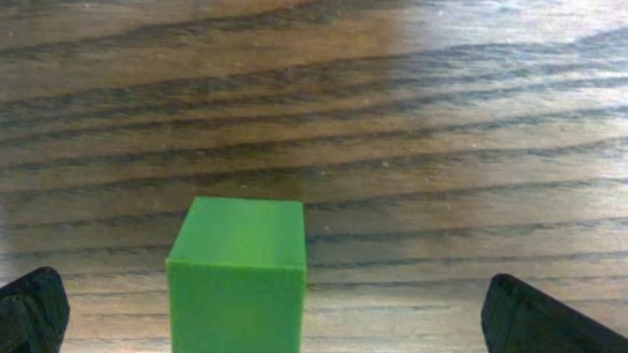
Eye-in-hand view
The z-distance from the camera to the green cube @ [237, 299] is 8.1 centimeters.
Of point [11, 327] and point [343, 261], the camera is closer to point [11, 327].
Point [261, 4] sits 8.8 centimeters from the camera.
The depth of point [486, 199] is 10.9 centimeters.
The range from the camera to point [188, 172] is 10.1 centimeters.
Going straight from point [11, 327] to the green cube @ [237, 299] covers 4.1 centimeters.
